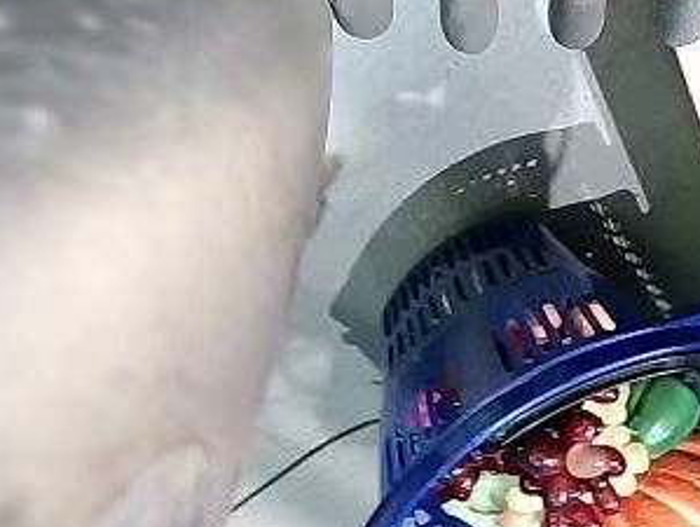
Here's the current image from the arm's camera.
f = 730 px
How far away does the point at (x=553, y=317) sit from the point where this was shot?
54.2 cm
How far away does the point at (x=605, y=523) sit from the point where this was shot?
63.7 cm
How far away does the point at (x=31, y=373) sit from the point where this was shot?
12.5 cm
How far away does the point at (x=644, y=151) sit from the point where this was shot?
70.5 cm
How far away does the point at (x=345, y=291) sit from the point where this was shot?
80.3 cm
